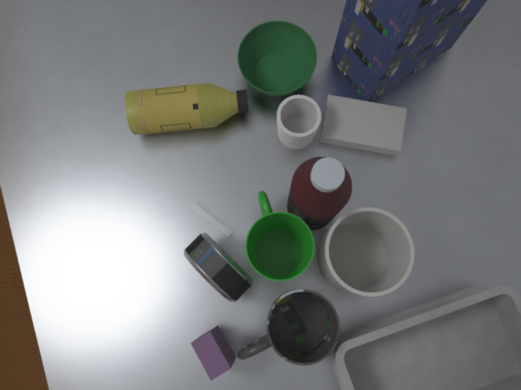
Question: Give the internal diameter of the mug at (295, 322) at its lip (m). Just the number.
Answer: 0.073

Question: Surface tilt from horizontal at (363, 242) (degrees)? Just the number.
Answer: 0

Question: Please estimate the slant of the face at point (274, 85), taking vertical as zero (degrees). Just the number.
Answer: 90

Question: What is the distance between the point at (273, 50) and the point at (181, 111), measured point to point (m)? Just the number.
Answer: 0.165

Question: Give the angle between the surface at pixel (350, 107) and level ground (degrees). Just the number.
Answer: 0

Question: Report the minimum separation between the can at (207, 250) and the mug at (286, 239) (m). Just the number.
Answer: 0.011

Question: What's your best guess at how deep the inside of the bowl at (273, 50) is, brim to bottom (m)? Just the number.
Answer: 0.043

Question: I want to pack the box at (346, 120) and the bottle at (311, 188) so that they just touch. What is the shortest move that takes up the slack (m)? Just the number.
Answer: 0.056

